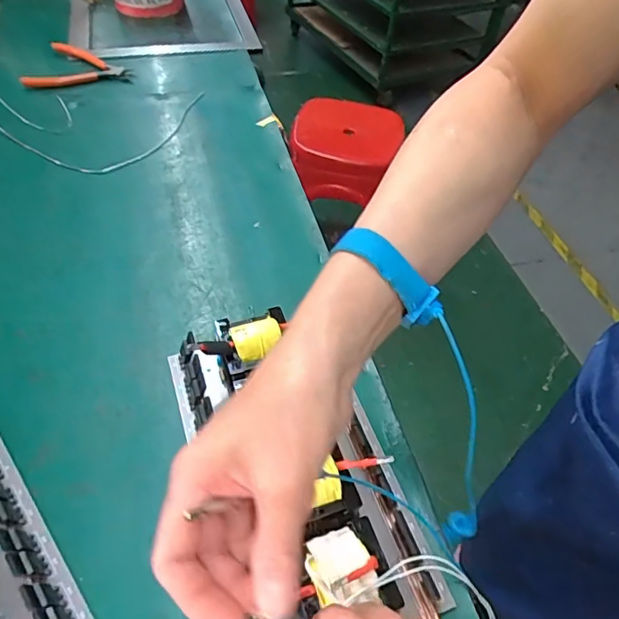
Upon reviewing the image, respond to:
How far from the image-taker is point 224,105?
73.0cm

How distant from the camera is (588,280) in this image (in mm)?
1703

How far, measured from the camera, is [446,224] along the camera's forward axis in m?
0.290

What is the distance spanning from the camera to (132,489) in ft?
1.214

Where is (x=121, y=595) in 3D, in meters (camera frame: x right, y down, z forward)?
(-0.119, 0.181, 0.325)

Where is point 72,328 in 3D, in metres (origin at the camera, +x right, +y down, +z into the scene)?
(-0.212, 0.017, 0.460)

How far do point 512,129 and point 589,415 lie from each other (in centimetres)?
33.0

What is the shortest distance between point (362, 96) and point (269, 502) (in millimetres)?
2462

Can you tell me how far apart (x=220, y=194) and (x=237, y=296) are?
162 mm

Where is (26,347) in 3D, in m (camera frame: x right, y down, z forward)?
(-0.240, 0.032, 0.435)

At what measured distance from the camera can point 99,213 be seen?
55.6 centimetres

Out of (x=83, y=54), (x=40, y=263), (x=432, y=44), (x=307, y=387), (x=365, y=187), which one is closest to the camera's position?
(x=307, y=387)

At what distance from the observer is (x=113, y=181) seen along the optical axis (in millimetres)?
597

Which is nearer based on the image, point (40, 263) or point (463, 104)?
point (463, 104)

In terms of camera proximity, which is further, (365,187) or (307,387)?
(365,187)

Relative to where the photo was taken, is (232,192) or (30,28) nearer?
(232,192)

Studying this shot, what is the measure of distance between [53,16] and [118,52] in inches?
10.34

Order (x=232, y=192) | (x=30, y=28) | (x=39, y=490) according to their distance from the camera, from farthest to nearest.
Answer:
(x=30, y=28), (x=232, y=192), (x=39, y=490)

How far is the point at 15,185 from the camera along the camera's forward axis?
0.568 m

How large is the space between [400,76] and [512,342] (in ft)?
4.803

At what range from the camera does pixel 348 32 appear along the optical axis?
2.562 m

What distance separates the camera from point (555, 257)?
1853 millimetres

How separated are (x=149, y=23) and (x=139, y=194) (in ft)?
1.641
